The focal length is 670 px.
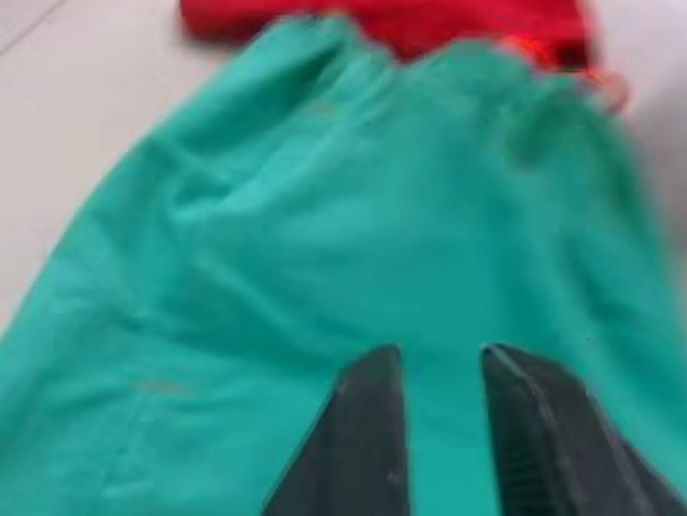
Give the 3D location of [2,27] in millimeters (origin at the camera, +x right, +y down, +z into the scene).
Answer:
(-192, -129, 389)

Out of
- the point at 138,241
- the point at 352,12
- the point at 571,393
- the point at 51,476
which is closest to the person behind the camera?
the point at 571,393

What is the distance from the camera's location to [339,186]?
251 mm

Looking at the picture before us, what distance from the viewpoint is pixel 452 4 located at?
366 millimetres

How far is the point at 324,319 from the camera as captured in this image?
0.210 metres

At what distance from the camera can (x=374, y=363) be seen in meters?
0.086

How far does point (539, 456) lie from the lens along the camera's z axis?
67 mm

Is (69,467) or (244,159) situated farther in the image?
(244,159)

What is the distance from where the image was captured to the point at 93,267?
0.221 m

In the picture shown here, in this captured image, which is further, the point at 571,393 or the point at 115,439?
the point at 115,439

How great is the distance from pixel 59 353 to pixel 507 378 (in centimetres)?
15.5

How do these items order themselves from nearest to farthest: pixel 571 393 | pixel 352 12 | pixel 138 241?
pixel 571 393 < pixel 138 241 < pixel 352 12

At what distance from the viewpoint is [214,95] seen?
28.8 cm

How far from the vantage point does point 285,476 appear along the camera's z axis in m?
0.070

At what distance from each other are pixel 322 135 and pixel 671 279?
146 mm

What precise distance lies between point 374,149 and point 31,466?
0.165 meters

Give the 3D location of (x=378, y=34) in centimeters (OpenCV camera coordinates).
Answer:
(1.8, -11.6, 35.8)

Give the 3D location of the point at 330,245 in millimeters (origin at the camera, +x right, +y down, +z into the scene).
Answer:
(-4, -4, 229)

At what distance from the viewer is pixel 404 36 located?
0.358m

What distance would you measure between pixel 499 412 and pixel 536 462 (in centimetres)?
1.7

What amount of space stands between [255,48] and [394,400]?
279 millimetres

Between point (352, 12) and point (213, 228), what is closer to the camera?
point (213, 228)
